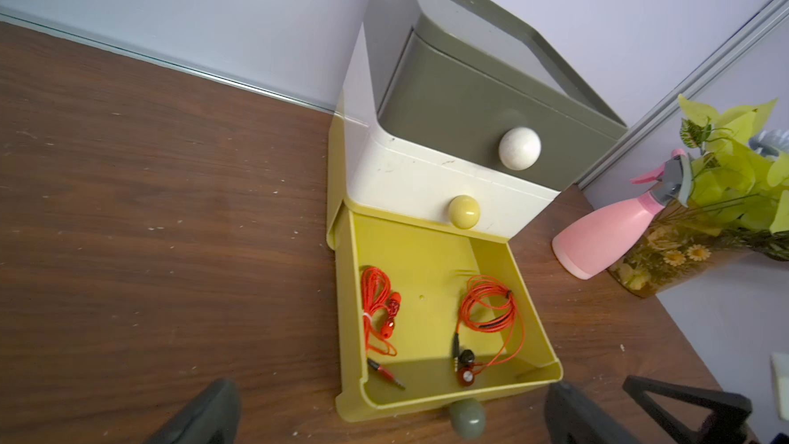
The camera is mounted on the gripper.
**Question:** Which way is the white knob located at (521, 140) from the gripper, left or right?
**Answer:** Right.

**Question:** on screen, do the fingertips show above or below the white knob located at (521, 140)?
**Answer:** Below.

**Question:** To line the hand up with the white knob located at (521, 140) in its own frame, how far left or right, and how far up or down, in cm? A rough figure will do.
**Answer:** Right 9 centimetres and up 4 centimetres.

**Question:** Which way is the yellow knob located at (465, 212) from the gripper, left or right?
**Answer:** Right.

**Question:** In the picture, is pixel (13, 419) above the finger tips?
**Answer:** No.

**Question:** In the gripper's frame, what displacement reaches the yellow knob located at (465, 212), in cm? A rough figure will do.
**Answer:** Right 6 centimetres, down 3 centimetres and forward 18 centimetres.

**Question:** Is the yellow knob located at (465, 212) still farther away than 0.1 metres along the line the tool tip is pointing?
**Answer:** Yes.

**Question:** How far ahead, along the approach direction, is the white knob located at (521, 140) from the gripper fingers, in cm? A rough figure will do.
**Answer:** 15 centimetres.

